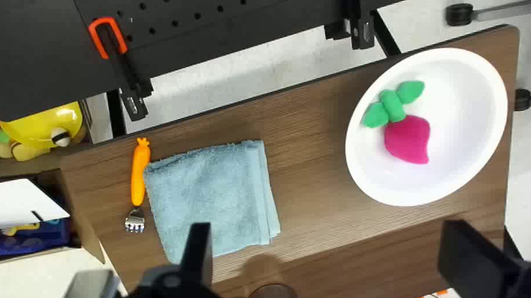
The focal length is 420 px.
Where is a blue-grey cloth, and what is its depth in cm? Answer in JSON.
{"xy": [207, 184], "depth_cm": 55.1}
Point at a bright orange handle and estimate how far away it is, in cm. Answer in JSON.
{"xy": [141, 157], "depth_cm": 53.5}
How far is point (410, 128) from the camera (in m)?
0.534
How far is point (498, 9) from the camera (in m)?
1.137
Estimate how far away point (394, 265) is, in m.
0.741
